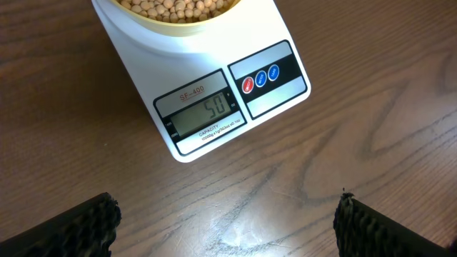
**How far is the bowl at (x=168, y=20) from where the fingertips are?**
The separation between the fingertips and the bowl at (x=168, y=20) measures 139 mm.

**Please estimate how far the scale at (x=203, y=68) lies ahead of the gripper tips along its pointing axis.**
Along the gripper's pointing direction, the scale at (x=203, y=68) lies ahead of the fingertips by 135 mm.

**What would it take, sideways and vertically, for the arm to point at the scale at (x=203, y=68)?**
To aim the arm at the scale at (x=203, y=68), jog it 23 mm left and 30 mm up.

**Tool tip moves 90 mm along its heading. Still short of the display at (x=203, y=113) afterwards? Reply YES or NO.**
YES

**Does the display at (x=203, y=113) appear on the right-hand side relative to the gripper? Reply YES or NO.**
NO

